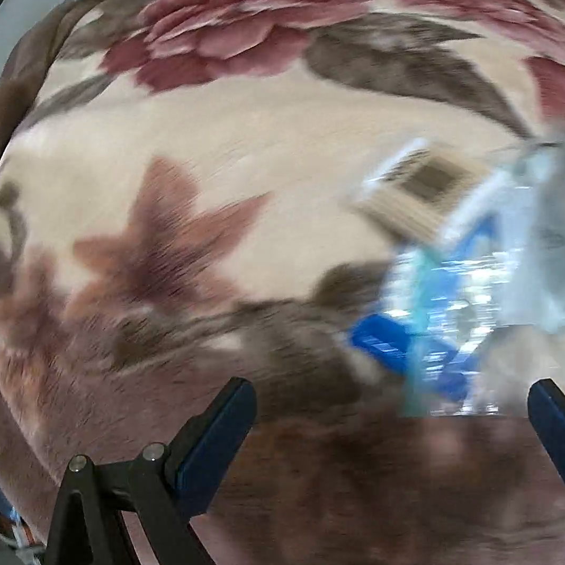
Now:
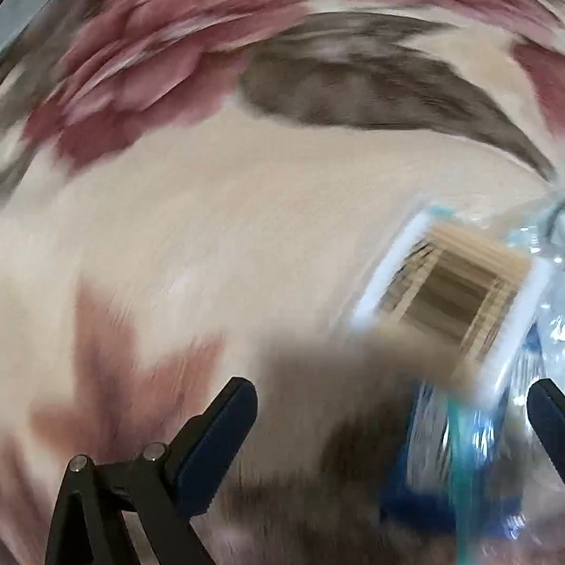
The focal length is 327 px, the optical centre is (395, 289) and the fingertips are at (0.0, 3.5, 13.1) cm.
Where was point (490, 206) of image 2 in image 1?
[477, 148]
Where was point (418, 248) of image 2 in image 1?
[415, 153]
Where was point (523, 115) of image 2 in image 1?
[523, 106]
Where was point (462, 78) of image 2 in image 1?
[480, 74]
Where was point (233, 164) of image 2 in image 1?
[294, 104]
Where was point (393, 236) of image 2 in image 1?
[399, 148]
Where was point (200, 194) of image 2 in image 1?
[263, 115]
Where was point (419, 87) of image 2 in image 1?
[444, 76]
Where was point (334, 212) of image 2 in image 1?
[362, 133]
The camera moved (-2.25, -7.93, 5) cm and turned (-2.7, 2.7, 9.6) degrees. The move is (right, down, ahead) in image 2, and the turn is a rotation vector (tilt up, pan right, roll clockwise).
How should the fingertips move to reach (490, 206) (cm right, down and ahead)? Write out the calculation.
In image 1: (477, 148)
Lens distortion: too large to triangulate
Estimated depth ~ 18.0 cm
Right of the camera ~ 5.5 cm
Down from the camera ~ -4.8 cm
From the fingertips = (right, down, depth) - fingertips = (5.5, -4.8, 18.0) - (0.0, 3.5, 13.1) = (5.5, -8.3, 4.9) cm
Is that point where the fingertips would close? no
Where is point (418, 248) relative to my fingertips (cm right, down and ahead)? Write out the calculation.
In image 1: (415, 153)
Lens distortion: too large to triangulate
Estimated depth ~ 14.4 cm
Right of the camera = (x - centre x) * depth / focal length = (418 - 395) * 14.4 / 327 = 1.0 cm
Down from the camera = (y - centre y) * depth / focal length = (248 - 289) * 14.4 / 327 = -1.8 cm
From the fingertips = (right, down, depth) - fingertips = (1.0, -1.8, 14.4) - (0.0, 3.5, 13.1) = (1.0, -5.3, 1.3) cm
Is that point where the fingertips would close? no
